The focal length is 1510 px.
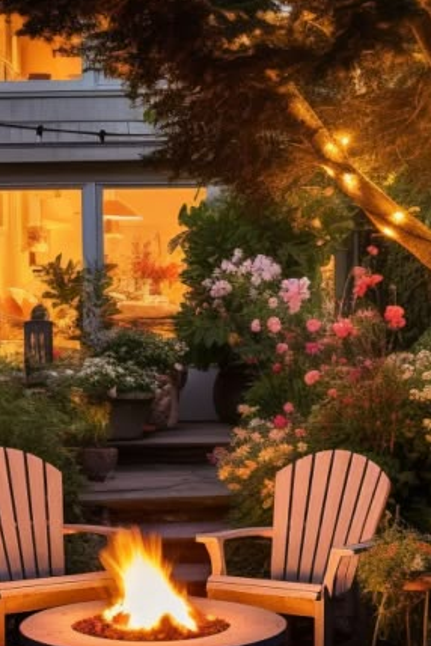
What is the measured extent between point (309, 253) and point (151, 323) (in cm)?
180

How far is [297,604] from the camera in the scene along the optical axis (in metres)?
6.76

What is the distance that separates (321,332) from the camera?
9864 mm

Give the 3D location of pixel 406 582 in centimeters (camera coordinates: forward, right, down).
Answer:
(650, 83, 112)

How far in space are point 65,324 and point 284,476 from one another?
610 centimetres

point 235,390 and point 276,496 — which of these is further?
point 235,390

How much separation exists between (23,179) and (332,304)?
3.53 m

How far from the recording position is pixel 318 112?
8045mm

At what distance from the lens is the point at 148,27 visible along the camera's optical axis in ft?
22.1

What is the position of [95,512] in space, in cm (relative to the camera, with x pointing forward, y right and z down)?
(892, -71, 112)

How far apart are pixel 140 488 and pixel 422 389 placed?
94.6 inches

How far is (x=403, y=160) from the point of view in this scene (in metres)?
8.65

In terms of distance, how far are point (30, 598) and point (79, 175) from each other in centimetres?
705

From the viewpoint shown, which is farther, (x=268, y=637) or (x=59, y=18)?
(x=59, y=18)

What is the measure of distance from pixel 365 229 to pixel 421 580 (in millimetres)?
7345

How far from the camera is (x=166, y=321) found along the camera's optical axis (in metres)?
13.6

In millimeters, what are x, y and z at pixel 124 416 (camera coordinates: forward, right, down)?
(10996, -662, 681)

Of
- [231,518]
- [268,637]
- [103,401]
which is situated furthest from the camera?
[103,401]

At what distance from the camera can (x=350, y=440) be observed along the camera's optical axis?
7950 millimetres

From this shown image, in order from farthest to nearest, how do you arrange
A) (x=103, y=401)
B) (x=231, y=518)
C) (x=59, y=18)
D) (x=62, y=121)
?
(x=62, y=121) > (x=103, y=401) > (x=231, y=518) > (x=59, y=18)

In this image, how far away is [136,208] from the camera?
13.7m

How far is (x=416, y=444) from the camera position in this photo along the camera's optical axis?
25.5ft
